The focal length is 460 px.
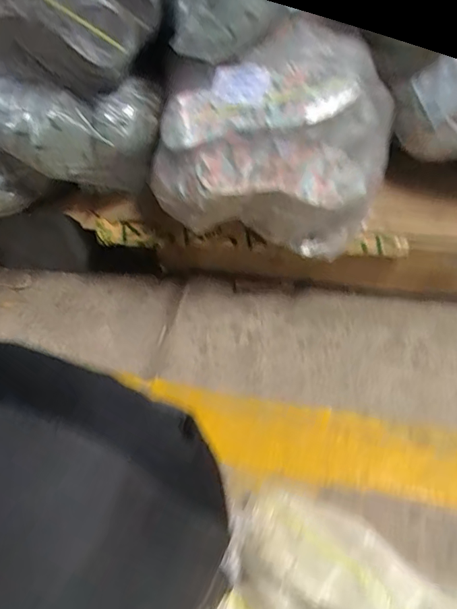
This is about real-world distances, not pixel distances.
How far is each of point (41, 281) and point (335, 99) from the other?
1.896 ft

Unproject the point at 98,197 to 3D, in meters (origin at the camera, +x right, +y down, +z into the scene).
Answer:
(-0.213, -0.175, 0.752)

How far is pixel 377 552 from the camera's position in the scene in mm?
445

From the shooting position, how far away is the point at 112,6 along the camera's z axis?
551mm

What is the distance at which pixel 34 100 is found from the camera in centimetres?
60.8

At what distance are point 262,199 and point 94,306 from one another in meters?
0.37

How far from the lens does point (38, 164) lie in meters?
0.64

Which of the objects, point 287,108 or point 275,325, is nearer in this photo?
point 287,108

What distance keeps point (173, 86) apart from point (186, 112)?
3.8cm

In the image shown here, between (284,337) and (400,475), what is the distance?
0.27 metres

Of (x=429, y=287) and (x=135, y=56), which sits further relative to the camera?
(x=429, y=287)

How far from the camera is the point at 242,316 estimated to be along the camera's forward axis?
78.2cm

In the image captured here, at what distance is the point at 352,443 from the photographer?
680mm

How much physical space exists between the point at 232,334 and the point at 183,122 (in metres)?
0.34

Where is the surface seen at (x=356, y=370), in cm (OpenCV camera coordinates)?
(20.6, 10.5, 73.6)

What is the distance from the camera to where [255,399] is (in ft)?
2.36

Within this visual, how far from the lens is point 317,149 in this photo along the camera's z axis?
1.983ft

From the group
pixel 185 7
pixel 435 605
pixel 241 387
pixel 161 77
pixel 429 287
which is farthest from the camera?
pixel 429 287

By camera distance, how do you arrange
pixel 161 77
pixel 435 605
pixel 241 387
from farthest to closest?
pixel 241 387 → pixel 161 77 → pixel 435 605

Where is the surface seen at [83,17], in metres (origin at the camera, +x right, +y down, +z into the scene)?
(-0.170, -0.339, 0.541)

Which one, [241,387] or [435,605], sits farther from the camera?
[241,387]

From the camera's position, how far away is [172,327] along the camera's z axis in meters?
0.78

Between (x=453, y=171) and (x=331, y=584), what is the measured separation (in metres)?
0.63
